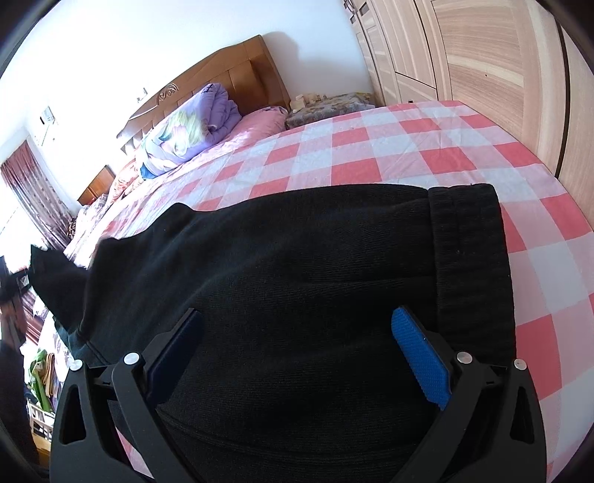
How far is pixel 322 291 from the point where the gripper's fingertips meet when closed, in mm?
19

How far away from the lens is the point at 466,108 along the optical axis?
0.974 feet

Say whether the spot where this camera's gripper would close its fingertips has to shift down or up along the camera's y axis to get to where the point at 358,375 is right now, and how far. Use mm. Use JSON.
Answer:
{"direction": "down", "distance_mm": 30}

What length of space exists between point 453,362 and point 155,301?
259mm

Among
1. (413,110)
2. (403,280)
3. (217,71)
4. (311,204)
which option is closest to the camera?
(403,280)

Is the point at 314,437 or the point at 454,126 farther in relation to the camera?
the point at 454,126

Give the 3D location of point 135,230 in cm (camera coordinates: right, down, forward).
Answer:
(-39.6, -4.0, 45.6)

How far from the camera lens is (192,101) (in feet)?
3.56

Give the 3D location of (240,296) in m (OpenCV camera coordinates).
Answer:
(-0.041, 0.034, 0.157)

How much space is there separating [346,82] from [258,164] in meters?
1.54

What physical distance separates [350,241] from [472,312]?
0.310 ft

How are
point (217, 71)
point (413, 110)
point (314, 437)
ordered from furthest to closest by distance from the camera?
1. point (217, 71)
2. point (413, 110)
3. point (314, 437)

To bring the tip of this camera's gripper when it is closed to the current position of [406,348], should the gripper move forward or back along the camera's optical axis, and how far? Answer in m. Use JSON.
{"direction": "back", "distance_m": 0.037}

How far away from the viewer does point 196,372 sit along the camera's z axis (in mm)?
131

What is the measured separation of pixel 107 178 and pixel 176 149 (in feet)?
7.36

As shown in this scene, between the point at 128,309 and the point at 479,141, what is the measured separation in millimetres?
518

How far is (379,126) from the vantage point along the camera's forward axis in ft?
1.09

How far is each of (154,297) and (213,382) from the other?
14.5 centimetres

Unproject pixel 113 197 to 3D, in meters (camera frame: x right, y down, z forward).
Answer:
(-1.646, -0.439, 1.511)

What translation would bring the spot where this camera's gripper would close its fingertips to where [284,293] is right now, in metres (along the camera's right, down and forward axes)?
(-0.010, -0.007, 0.017)

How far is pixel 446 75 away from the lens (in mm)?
327

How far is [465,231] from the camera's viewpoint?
4.96 inches

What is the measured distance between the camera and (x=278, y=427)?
94 millimetres

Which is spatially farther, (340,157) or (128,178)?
(128,178)

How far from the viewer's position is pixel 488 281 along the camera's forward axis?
0.10 meters

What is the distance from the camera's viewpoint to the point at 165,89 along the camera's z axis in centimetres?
139.4
